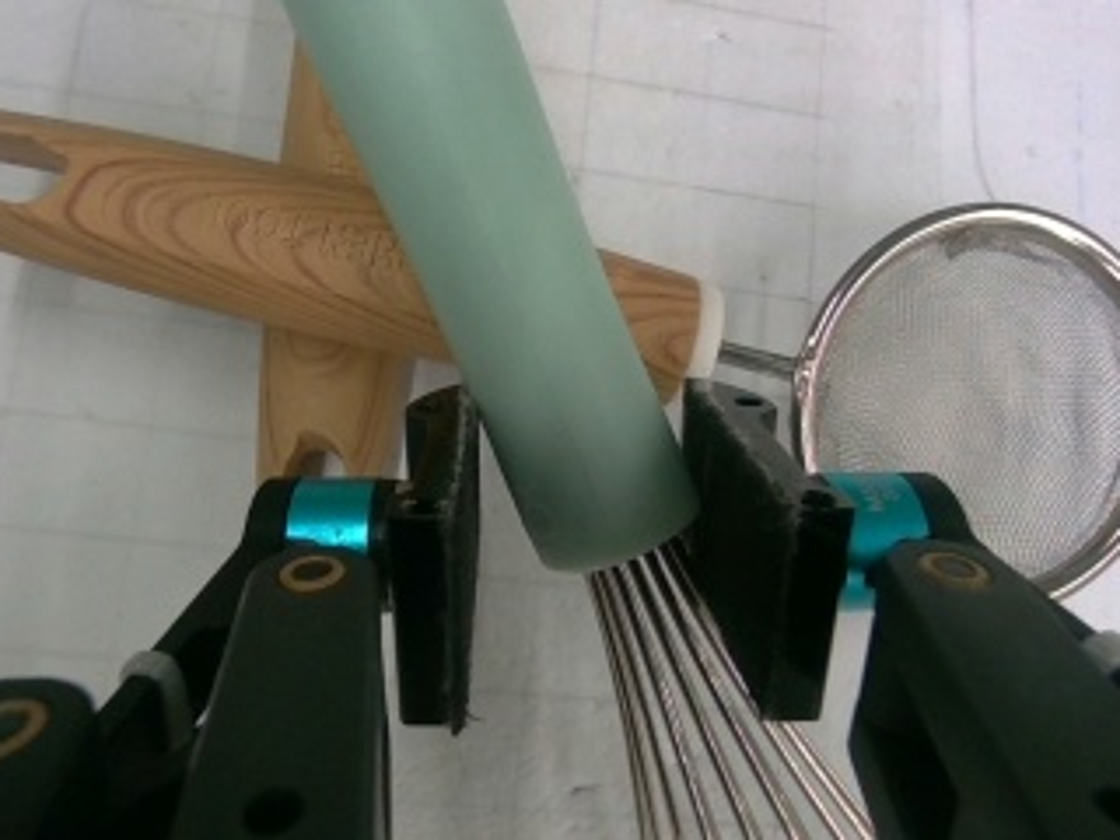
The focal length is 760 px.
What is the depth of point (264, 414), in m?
0.12
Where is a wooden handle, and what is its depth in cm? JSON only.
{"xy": [243, 236], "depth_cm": 10.1}
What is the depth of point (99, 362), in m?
0.13
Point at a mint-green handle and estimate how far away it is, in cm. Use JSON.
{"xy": [418, 61], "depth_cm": 7.6}
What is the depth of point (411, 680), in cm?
7.6
